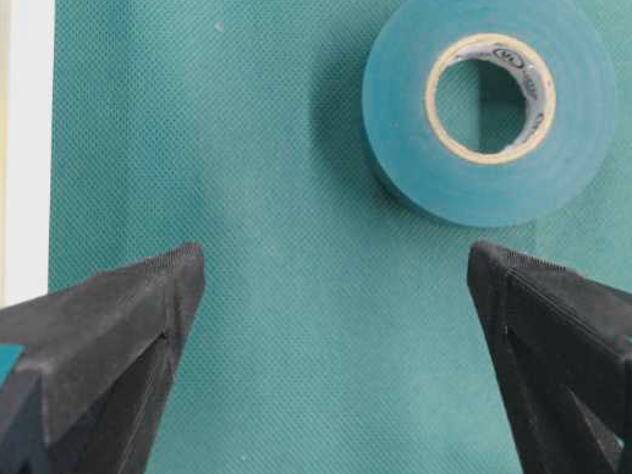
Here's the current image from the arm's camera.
What depth does the camera see the point at (154,319) at, in cm? Answer in a sentence.
The point at (154,319) appears at a camera distance of 14.1 centimeters.
Find the distance between the point at (58,259) and the camera. Measure in cm. Answer in a sentence.
The distance between the lens and the point at (58,259) is 22.2 centimeters.
What margin of depth does the point at (372,373) have over the point at (538,360), in cm? Answer in a sentence.
Behind the point at (538,360), at a greater camera distance, sits the point at (372,373), by 9.3 centimeters.
What's the camera depth reading for the point at (412,415), in cm? Answer in a sentence.
From the viewpoint of this photo, the point at (412,415) is 22.9 centimeters away.
Camera distance of the point at (34,337), in cm? Answer in a sentence.
The point at (34,337) has a depth from the camera of 10.5 centimeters.
Is the point at (622,458) at less than 20 centimeters from the camera? (yes/no)
Yes.
